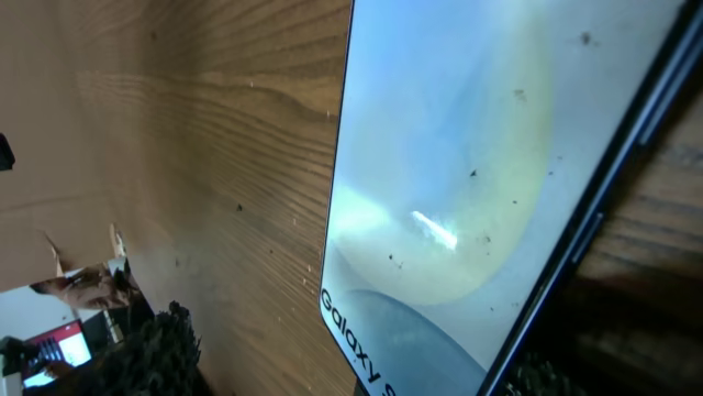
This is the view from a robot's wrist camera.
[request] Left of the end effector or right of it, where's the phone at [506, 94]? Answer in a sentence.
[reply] To bring the tool in line with the phone at [506, 94], nudge it right.
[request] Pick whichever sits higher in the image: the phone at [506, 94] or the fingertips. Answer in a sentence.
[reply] The phone at [506, 94] is higher in the image.
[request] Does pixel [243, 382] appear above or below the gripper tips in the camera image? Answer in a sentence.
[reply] In the camera image, pixel [243, 382] is below the gripper tips.
